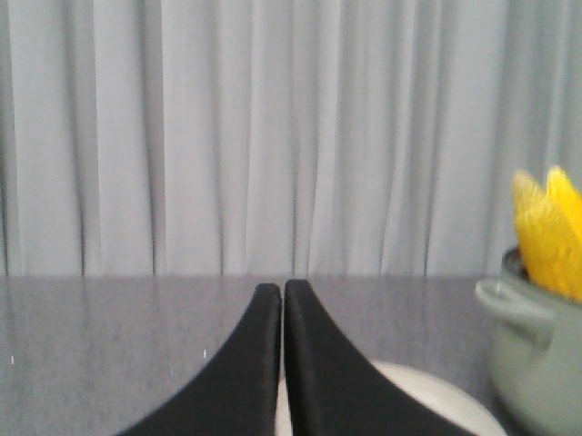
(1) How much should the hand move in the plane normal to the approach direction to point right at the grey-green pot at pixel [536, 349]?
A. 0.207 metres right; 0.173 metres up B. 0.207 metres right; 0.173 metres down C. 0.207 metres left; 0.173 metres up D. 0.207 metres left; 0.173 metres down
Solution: B
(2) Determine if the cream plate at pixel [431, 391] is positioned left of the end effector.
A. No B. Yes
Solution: A
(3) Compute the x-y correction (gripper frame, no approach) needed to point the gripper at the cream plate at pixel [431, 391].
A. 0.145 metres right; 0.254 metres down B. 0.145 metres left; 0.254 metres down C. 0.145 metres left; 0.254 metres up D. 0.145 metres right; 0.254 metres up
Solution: A
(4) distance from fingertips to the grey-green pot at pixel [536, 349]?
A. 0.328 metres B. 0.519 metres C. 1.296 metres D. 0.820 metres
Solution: A
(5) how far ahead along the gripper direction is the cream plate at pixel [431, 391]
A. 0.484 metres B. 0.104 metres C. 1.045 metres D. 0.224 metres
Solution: D
